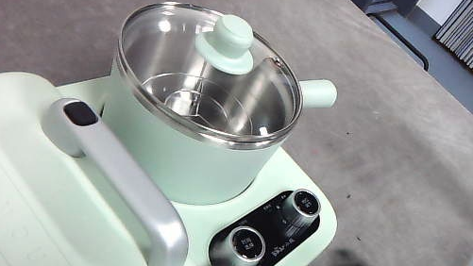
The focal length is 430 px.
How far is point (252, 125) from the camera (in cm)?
37.1
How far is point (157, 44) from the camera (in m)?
0.37
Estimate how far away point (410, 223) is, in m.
0.58
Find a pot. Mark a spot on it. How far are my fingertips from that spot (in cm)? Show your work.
Where the fingertips would meet: at (288, 264), depth: about 12.3 cm
Pot: at (217, 140), depth: about 31.0 cm
Ahead = object depth - fingertip depth = 31.0 - 12.3 = 18.7 cm
Right of the fingertips: about -5.0 cm
Down from the fingertips: about -4.5 cm
Straight-line distance = sqrt(ahead^2 + right^2 + down^2) = sqrt(18.7^2 + (-5.0)^2 + (-4.5)^2) = 19.9 cm
